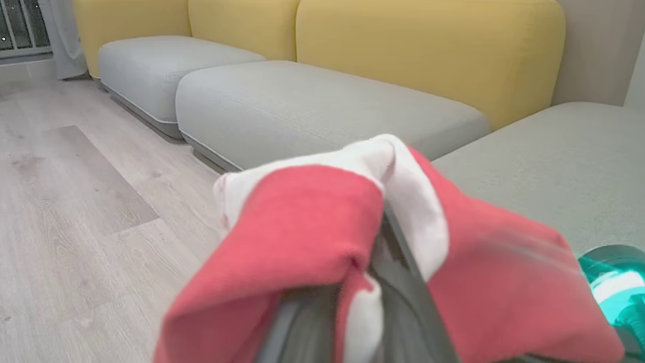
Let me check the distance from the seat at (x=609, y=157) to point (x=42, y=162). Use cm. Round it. 198 centimeters
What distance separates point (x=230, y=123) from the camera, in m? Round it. 1.37 meters
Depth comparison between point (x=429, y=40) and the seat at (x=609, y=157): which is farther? point (x=429, y=40)
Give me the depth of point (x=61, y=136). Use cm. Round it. 199 centimeters
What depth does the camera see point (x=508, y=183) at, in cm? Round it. 69 centimeters
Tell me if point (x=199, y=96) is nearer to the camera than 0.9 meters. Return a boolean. false
